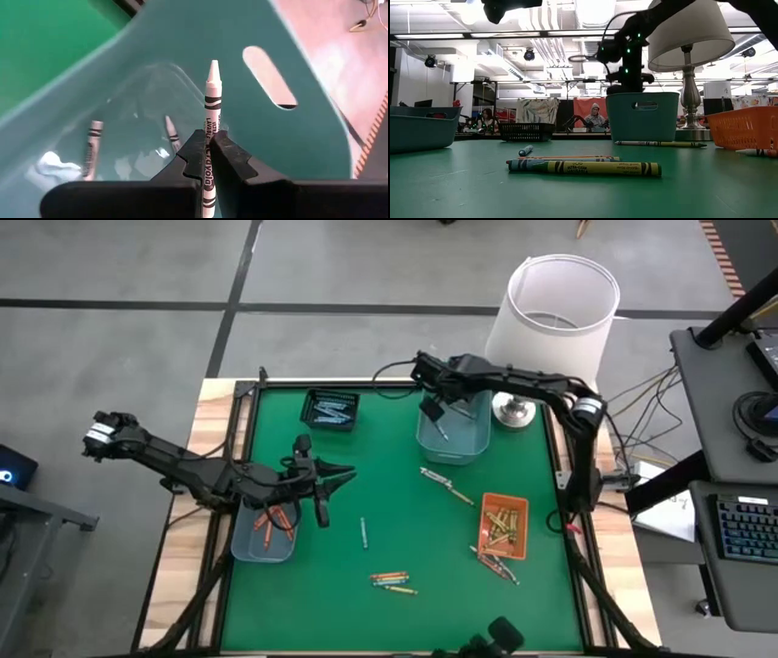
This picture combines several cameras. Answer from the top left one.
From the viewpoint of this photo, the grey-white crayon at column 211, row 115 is 9.9 cm away.
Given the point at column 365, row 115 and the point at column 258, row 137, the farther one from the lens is the point at column 365, row 115.
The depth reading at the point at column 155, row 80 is 19.6 cm.
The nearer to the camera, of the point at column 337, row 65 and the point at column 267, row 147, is the point at column 267, row 147.
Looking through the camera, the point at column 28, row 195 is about 15.6 cm away.
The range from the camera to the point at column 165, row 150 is 20.2 cm.
